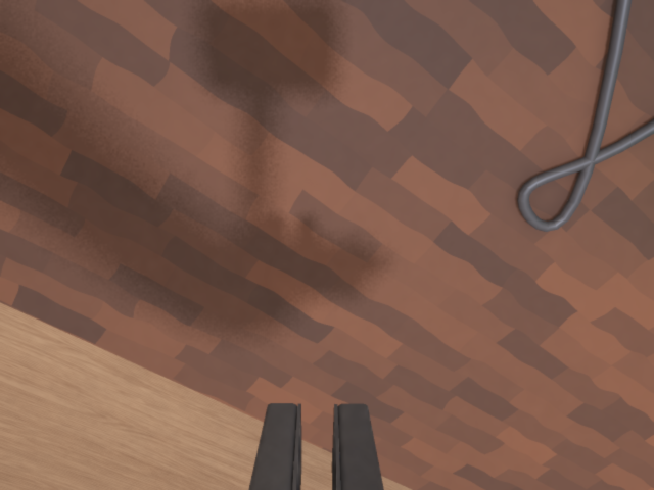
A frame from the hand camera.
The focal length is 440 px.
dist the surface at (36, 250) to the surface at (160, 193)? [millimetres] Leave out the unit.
87
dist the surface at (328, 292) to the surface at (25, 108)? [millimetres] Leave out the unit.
188
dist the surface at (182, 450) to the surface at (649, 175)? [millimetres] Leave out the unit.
1703
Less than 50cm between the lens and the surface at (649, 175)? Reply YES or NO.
YES
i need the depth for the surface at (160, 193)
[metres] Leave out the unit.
0.243
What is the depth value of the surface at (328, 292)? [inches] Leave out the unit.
10.9
